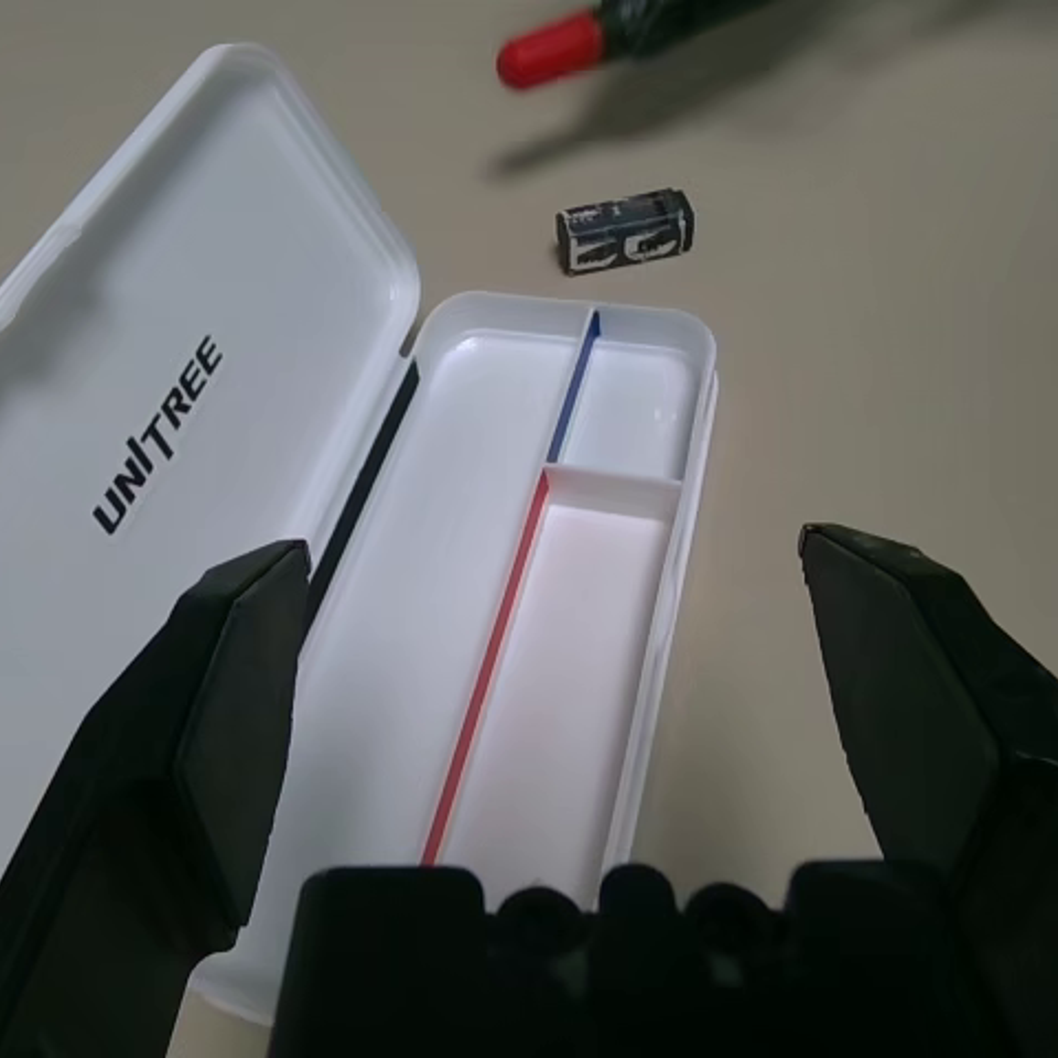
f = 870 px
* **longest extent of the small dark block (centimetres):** 4.4
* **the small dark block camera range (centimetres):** 27.8
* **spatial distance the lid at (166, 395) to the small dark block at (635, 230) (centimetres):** 16.2
